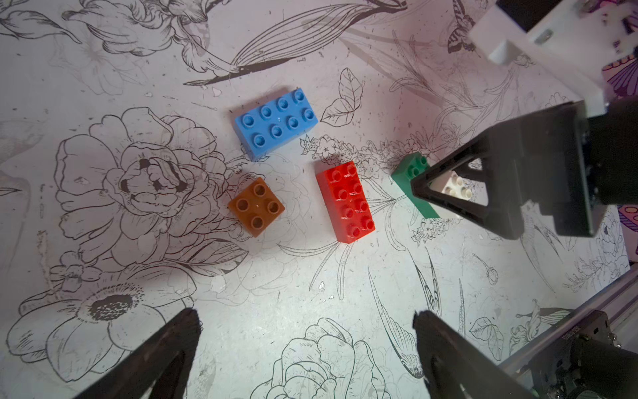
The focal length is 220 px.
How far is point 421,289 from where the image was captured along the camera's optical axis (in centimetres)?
24.3

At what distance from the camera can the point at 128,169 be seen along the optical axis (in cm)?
16.0

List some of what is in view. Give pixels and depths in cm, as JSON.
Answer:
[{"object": "red brick", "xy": [347, 199], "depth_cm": 19.9}, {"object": "orange-brown brick", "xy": [256, 206], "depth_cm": 17.0}, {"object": "blue brick", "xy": [275, 122], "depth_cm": 18.1}]

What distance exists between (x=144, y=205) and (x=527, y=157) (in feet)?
0.820

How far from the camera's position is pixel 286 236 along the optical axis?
197 mm

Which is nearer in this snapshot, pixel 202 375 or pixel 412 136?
pixel 202 375

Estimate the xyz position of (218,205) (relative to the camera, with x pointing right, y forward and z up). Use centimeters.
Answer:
(-7.2, 17.9, -0.7)

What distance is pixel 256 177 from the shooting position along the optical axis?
19.2cm

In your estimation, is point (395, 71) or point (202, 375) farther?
point (395, 71)

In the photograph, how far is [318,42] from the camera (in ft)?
0.739

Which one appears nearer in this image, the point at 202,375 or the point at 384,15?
the point at 202,375

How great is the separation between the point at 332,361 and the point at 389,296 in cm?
7.9

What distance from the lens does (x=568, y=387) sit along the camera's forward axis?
303 millimetres

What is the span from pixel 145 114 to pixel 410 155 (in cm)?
24.1

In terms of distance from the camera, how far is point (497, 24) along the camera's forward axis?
5.72 inches

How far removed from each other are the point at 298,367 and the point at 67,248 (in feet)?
0.612

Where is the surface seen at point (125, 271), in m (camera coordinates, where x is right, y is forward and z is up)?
(-0.127, 0.155, -0.049)

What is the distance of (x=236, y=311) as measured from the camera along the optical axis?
0.177 m
